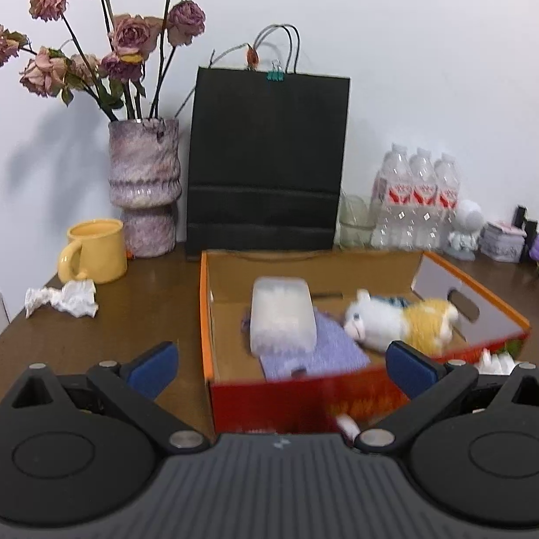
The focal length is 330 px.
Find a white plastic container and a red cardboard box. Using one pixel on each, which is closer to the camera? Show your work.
White plastic container: at (283, 323), depth ≈ 31.4 cm
Red cardboard box: at (246, 402), depth ≈ 20.6 cm
Comparison: 20.6 < 31.4
Closer: red cardboard box
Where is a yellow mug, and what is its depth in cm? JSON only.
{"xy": [93, 253], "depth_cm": 42.2}
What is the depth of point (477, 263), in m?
0.653
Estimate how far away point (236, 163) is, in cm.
50.5
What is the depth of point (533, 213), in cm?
73.7
